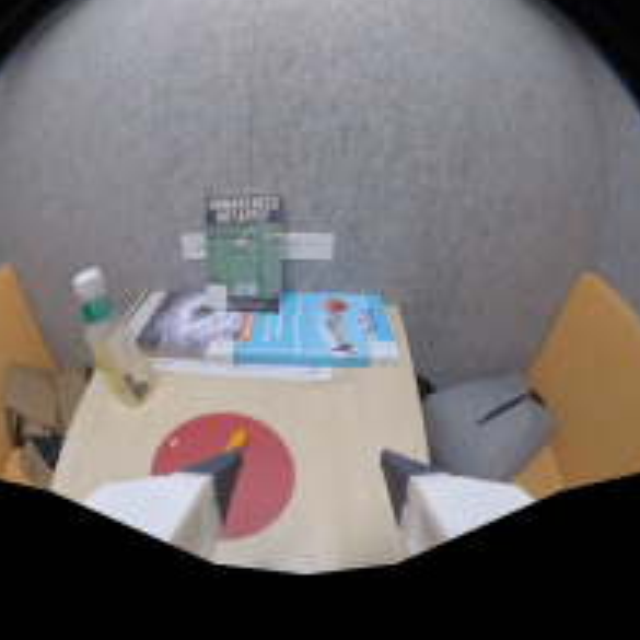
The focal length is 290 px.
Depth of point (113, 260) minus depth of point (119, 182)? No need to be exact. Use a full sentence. Subtracting the depth of point (119, 182) from that of point (113, 260) gives 0.10 m.
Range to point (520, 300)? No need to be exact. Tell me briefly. The picture puts point (520, 300) at a depth of 0.60 m.
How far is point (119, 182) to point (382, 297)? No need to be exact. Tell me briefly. Going straight from point (119, 182) to point (382, 297) covers 0.60 m.
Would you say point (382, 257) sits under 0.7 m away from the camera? Yes
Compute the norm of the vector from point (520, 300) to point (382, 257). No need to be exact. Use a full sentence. The vector from point (520, 300) to point (382, 257) has a length of 0.40 m.
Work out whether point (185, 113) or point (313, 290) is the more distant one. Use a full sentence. Of the pair point (185, 113) and point (313, 290), the one farther out is point (313, 290).
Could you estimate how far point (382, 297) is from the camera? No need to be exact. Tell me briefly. The depth of point (382, 297) is 0.59 m.
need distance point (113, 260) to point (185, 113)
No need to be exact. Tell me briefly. Point (113, 260) and point (185, 113) are 0.37 m apart.
